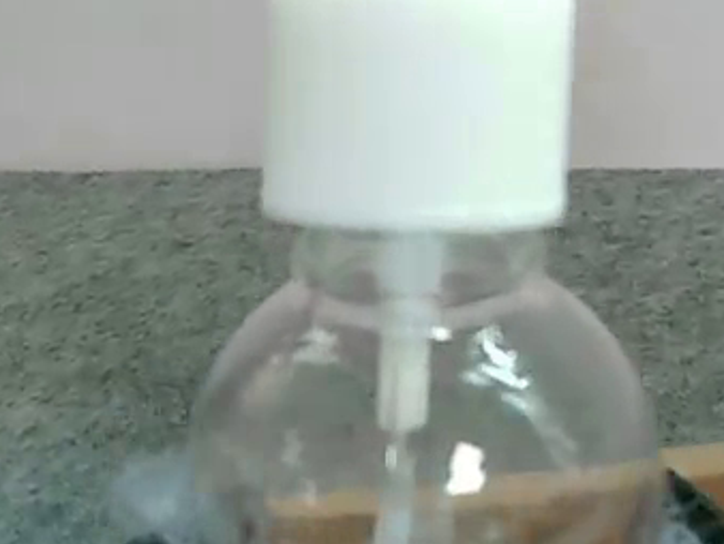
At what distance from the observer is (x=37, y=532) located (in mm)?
198

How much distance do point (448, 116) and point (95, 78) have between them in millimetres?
251

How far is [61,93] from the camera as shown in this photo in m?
0.32

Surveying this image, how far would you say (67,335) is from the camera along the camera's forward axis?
0.837 ft

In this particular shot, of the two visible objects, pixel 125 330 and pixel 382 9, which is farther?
pixel 125 330

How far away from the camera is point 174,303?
0.26m

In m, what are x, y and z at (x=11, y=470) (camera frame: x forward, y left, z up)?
(0.215, 0.080, -0.045)

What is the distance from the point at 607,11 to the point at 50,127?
0.18 m

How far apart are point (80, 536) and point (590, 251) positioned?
0.14 metres

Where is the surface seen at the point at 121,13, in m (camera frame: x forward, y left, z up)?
(0.300, 0.074, 0.079)

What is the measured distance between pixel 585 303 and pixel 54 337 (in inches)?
5.42

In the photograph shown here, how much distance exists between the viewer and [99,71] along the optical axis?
0.31 metres

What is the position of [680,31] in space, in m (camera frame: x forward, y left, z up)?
(0.255, -0.079, 0.060)

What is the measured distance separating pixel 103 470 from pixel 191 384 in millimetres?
31

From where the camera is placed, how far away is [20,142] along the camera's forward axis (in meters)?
0.34

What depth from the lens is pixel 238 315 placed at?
24.9 centimetres

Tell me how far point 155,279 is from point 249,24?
8.0 centimetres

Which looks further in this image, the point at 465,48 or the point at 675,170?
the point at 675,170

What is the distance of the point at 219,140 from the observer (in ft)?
1.03

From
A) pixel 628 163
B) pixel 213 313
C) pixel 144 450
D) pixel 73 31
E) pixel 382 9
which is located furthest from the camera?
pixel 73 31

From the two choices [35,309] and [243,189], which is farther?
[243,189]

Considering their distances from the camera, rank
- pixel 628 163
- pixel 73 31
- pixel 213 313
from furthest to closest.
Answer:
pixel 73 31, pixel 628 163, pixel 213 313

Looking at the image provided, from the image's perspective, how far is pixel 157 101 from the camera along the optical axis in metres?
0.31
